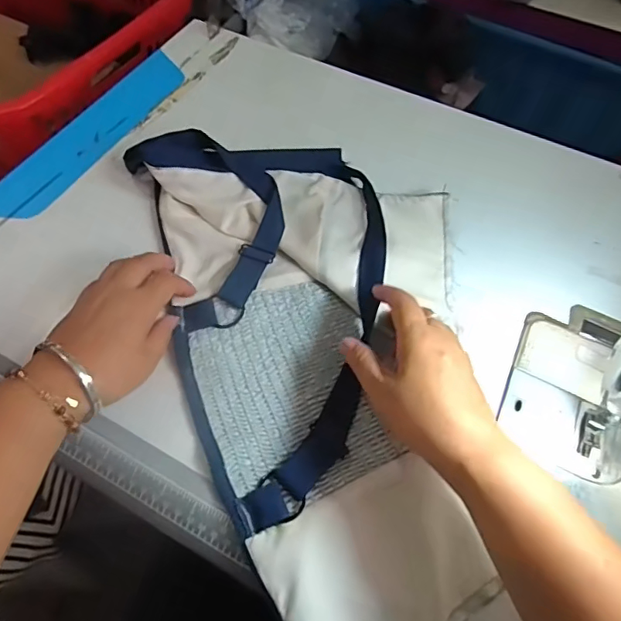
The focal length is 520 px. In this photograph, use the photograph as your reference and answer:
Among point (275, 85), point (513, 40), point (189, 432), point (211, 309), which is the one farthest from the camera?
point (513, 40)

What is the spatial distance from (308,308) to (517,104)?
595 mm

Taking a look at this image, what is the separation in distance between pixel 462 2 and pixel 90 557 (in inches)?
39.75

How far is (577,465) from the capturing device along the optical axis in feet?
1.352

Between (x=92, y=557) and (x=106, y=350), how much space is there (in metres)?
0.570

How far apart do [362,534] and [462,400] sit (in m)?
0.117

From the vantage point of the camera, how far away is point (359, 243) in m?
0.478

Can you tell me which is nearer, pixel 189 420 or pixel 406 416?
pixel 406 416

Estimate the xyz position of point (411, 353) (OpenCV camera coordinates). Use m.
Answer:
(0.065, 0.028, 0.347)

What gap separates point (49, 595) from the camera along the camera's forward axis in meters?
0.744

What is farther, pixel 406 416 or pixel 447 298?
pixel 447 298

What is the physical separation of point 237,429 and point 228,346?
0.226 ft

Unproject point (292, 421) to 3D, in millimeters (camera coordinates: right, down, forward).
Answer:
(-14, 84, 398)

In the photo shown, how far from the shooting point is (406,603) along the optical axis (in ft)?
1.131

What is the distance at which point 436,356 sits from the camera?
34.4cm

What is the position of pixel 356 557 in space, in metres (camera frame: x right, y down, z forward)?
(0.029, 0.162, 0.354)

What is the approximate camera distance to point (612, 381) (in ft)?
1.154

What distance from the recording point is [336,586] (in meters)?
0.341

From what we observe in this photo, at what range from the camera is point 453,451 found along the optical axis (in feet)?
1.027

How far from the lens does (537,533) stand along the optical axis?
0.285 meters

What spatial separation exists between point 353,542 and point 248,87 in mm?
533

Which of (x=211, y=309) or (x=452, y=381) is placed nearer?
(x=452, y=381)

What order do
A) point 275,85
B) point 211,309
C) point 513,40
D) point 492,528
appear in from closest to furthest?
point 492,528 < point 211,309 < point 275,85 < point 513,40
